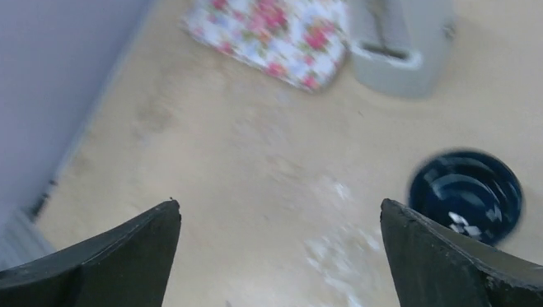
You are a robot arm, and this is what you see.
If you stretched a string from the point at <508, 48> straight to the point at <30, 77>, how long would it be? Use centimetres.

72.3

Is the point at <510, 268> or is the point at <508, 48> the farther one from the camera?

point at <508, 48>

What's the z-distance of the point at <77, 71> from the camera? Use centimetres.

68.7

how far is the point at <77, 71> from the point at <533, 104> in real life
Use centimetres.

72.4

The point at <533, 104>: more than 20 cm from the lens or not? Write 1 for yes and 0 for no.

1

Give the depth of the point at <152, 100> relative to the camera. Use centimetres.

62.1

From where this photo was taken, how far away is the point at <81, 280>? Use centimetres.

7.8

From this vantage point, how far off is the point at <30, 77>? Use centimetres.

63.3

